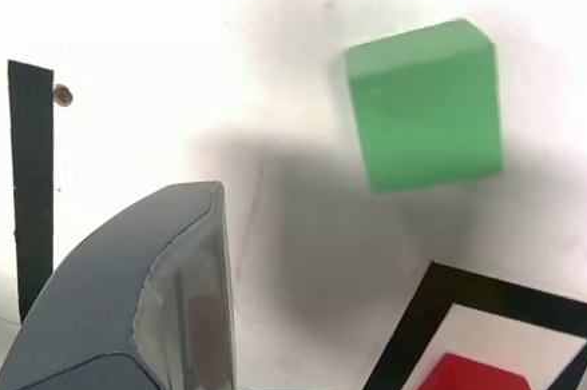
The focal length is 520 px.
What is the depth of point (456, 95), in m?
0.15
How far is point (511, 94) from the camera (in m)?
0.18
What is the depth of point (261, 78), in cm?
19.5
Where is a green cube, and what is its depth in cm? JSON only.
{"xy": [424, 84], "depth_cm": 14.8}
